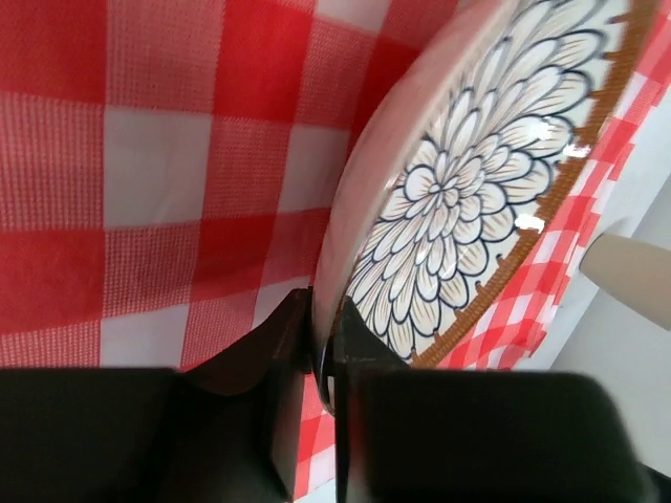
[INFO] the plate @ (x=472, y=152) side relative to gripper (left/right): Right
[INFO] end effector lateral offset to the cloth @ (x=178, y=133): Left 1.5 in
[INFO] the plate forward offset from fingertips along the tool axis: 3.0 in
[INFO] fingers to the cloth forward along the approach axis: 0.6 in
